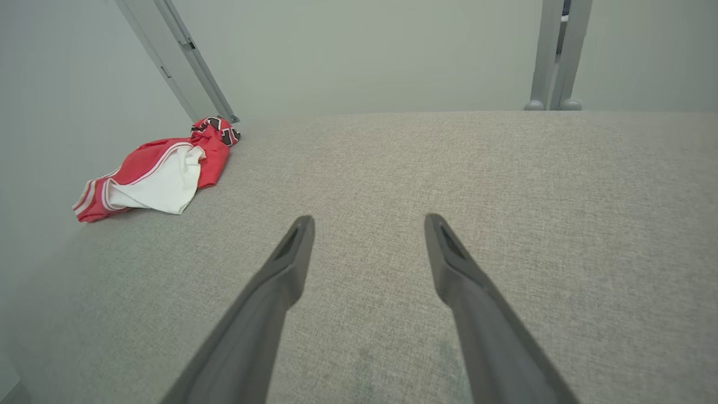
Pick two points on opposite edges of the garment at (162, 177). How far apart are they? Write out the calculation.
Physical size ≈ 22.8 cm
Endpoints: (106, 216), (234, 129)
Apparent size = √((234 − 106)² + (216 − 129)²) = 155 px
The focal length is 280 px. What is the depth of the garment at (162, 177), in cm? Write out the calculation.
Distance from the camera = focal length × physical size ÷ apparent size = 280 × 22.8 ÷ 155 = 41.2 cm
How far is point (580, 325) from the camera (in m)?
0.149
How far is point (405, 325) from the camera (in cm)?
17.4
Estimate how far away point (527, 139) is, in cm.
28.6
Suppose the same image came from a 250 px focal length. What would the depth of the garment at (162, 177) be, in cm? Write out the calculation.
Distance from the camera = focal length × physical size ÷ apparent size = 250 × 22.8 ÷ 155 = 36.8 cm
